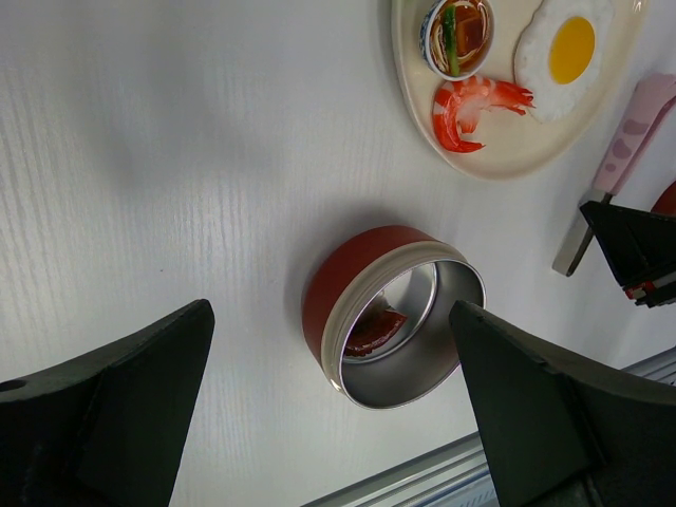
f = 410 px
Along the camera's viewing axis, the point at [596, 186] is 36.9 cm out.
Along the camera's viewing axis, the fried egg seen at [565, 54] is 26.5 cm out.
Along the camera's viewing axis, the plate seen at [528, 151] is 30.0 cm out.
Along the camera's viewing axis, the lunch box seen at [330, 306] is 23.4 cm out.
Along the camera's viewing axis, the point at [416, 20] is 21.7 cm out.
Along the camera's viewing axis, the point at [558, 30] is 25.5 cm out.
